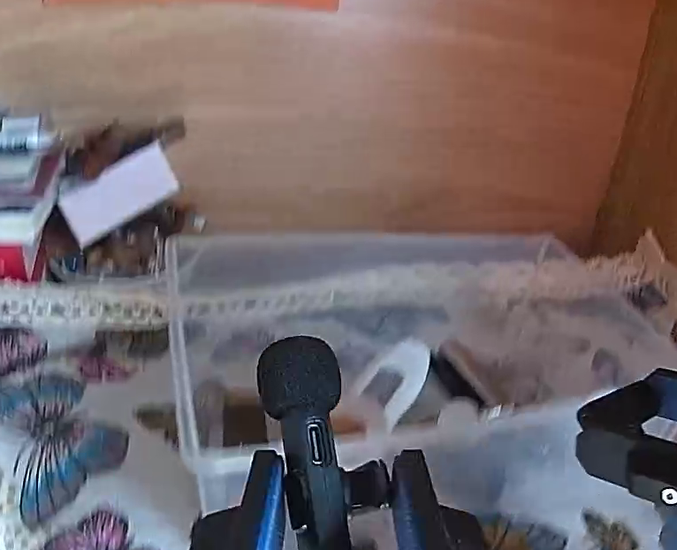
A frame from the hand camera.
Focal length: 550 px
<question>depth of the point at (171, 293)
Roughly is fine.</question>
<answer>Approx. 24 centimetres.</answer>
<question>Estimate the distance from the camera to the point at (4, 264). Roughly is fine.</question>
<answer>Approx. 26 centimetres.</answer>
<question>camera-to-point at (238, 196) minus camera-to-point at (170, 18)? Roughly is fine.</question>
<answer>Approx. 8 centimetres.</answer>
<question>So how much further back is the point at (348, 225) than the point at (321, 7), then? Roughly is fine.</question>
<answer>Approx. 10 centimetres.</answer>
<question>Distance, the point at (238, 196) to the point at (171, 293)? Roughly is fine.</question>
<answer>Approx. 19 centimetres.</answer>
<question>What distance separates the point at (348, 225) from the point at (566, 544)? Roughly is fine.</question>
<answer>Approx. 31 centimetres.</answer>
